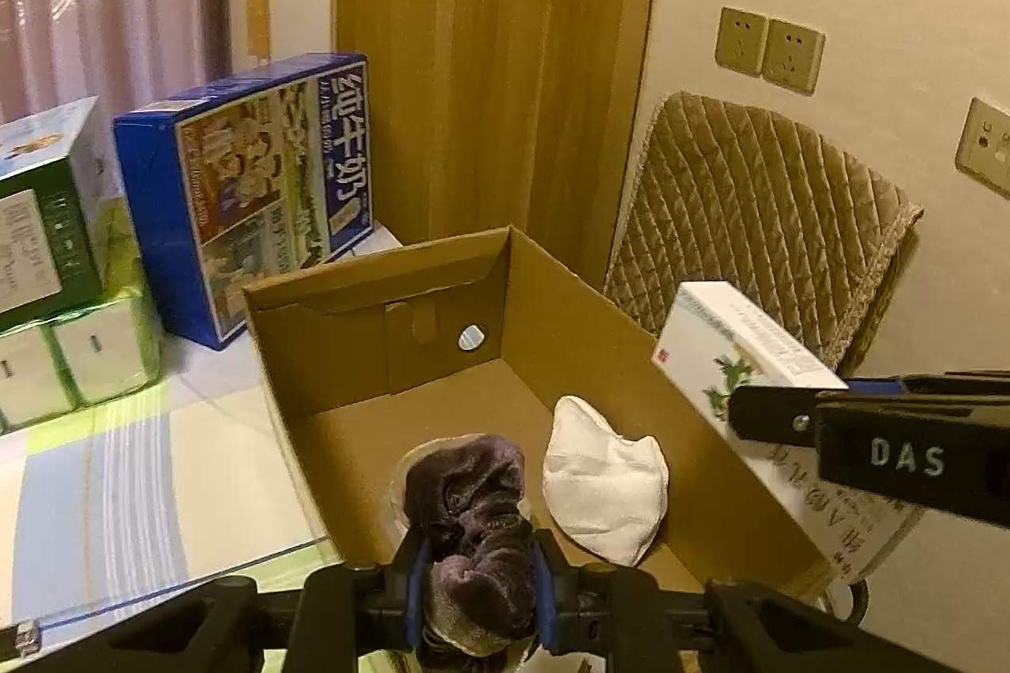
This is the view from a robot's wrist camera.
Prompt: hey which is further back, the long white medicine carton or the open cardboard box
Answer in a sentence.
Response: Between the long white medicine carton and the open cardboard box, the more distant from the lens is the open cardboard box.

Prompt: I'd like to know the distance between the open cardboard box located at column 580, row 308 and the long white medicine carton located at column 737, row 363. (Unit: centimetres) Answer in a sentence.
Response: In the real scene, the open cardboard box and the long white medicine carton are separated by 20.7 cm, point to point.

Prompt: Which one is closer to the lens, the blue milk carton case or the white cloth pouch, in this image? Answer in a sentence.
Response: Between the blue milk carton case and the white cloth pouch, the lens is nearest to the white cloth pouch.

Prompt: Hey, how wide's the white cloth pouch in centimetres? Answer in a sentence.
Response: Side to side, the width of the white cloth pouch is about 8.5 cm.

